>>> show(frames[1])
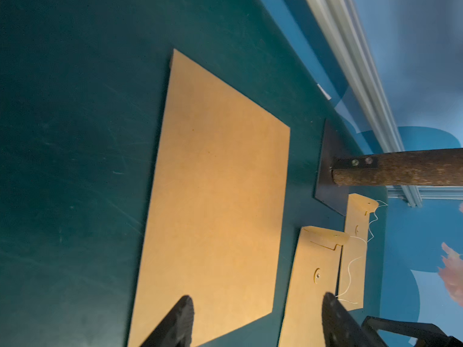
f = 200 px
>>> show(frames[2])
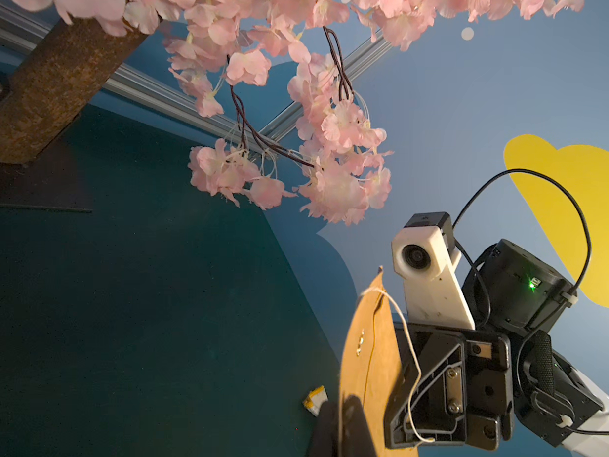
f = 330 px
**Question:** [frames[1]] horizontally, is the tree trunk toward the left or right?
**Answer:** right

